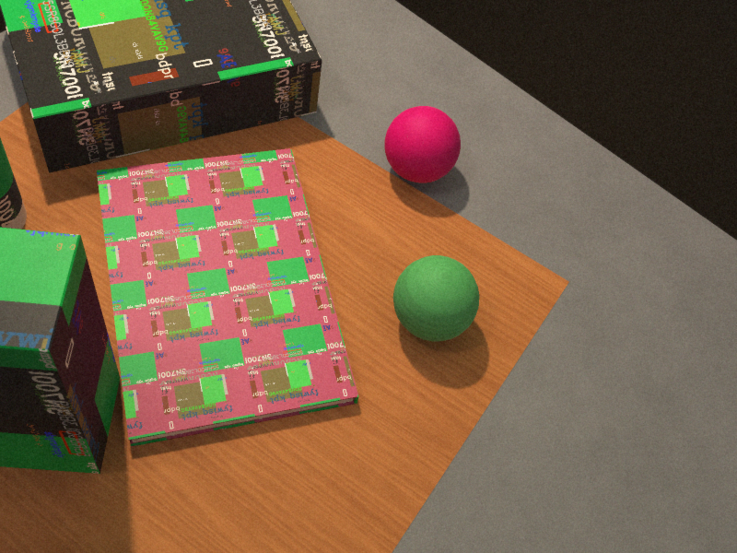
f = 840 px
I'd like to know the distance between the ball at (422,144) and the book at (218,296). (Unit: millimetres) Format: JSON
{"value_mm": 180}
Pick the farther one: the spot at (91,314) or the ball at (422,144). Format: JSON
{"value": "ball at (422,144)"}
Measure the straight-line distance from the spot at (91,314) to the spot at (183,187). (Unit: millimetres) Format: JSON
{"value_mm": 185}
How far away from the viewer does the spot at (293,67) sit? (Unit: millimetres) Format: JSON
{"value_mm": 614}
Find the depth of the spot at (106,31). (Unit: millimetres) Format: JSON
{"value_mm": 606}
